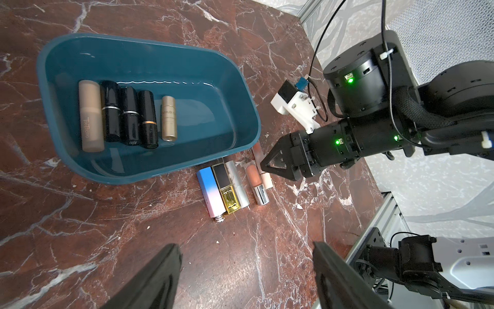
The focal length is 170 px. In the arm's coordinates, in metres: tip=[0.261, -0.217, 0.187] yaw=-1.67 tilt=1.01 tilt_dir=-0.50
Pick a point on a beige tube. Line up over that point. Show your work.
Beige tube: pixel (90, 94)
Where the gripper would land: (176, 243)
Gap right in the picture ≈ -0.132 m
Gap up in the picture ≈ 0.157 m
Picture right, in the arm's axes = (cos(yaw), sin(yaw)) = (cos(-1.67), sin(-1.67)) = (-0.099, -0.995)
Picture up, in the arm's axes = (-sin(yaw), cos(yaw)) = (0.995, -0.099)
Move = gap right · picture right + gap up · picture up = -0.132 · (-0.099, -0.995) + 0.157 · (0.995, -0.099) = (0.169, 0.116) m
Target = tip + move = (0.261, -0.217) + (0.169, 0.116) = (0.430, -0.101) m
Length of the move = √(0.169² + 0.116²) = 0.205 m
Lined up before moving (within 0.02 m)? 0.205 ≥ 0.02, so no
